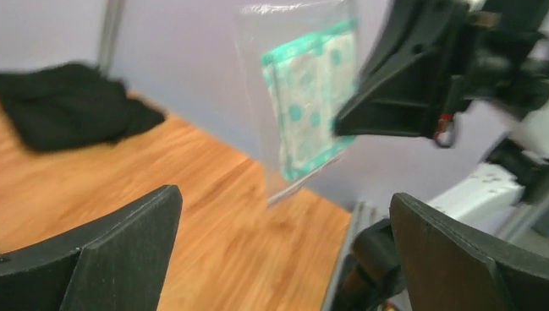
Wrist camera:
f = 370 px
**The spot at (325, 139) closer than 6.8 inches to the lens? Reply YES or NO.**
NO.

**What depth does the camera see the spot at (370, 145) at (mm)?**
789 millimeters.

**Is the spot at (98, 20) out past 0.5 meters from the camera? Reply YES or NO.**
YES.

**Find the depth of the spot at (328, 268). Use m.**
0.616 meters.

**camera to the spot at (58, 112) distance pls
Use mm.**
642 millimeters.

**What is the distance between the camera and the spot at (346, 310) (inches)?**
21.2 inches.

